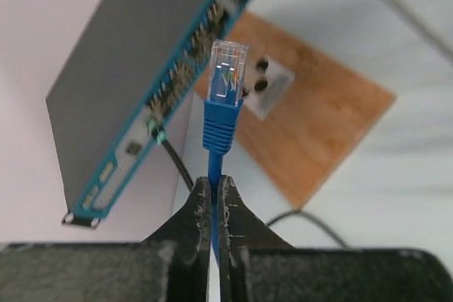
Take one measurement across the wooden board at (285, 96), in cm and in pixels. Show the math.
Actual size ≈ 21.3 cm
Edges: (243, 145), (322, 54)
Apparent size = sqrt((322 - 243)^2 + (145 - 54)^2) = 121 px
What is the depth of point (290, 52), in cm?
63.2
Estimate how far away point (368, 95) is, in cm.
50.0
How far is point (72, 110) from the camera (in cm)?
46.7
